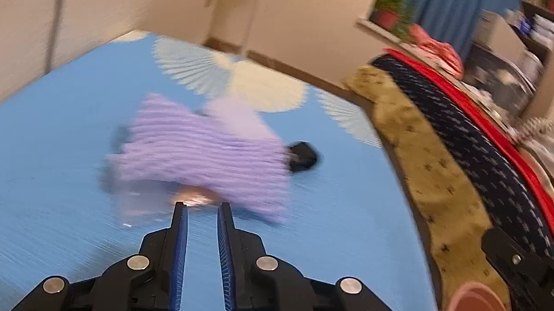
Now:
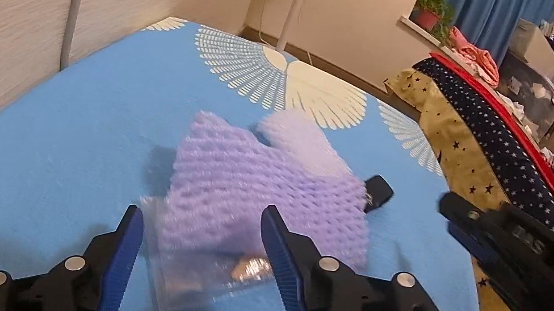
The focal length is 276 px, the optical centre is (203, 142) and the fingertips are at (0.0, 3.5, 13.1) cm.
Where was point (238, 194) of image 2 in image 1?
[175, 146]
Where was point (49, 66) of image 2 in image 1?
[36, 71]
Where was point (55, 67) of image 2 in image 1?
[40, 72]
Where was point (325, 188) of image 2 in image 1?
[248, 146]
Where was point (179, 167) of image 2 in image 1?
[132, 130]
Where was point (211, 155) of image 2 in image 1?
[155, 120]
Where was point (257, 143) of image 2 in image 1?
[191, 114]
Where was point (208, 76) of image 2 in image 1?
[163, 76]
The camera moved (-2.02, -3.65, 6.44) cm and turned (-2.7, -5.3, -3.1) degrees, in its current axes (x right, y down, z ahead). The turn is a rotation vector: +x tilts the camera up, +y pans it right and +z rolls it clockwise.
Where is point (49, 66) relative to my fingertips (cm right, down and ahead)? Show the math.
Same point in image 1: (36, 71)
Lens distortion: too large to triangulate
Estimated depth ≈ 21.4 cm
Right of the camera ≈ -13.8 cm
Down from the camera ≈ -6.8 cm
Offset = (right, down, depth) - fingertips = (-13.8, -6.8, 21.4) - (0.0, 3.5, 13.1) = (-13.8, -10.3, 8.3) cm
Between the fingers? no
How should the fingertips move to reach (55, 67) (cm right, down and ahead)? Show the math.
Same point in image 1: (40, 72)
Lens distortion: too large to triangulate
Estimated depth ≈ 22.3 cm
Right of the camera ≈ -13.7 cm
Down from the camera ≈ -6.9 cm
Offset = (right, down, depth) - fingertips = (-13.7, -6.9, 22.3) - (0.0, 3.5, 13.1) = (-13.7, -10.4, 9.2) cm
Between the fingers? no
